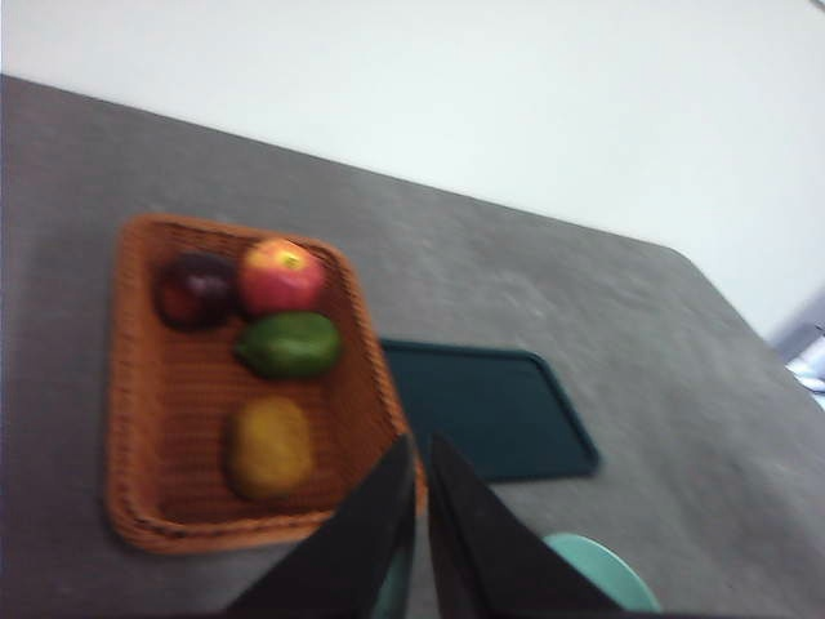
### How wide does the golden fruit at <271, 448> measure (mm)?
58 millimeters.

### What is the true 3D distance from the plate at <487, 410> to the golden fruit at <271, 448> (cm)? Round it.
27 centimeters.

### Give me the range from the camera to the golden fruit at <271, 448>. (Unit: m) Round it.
0.38 meters.

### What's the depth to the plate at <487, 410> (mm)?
593 millimeters.

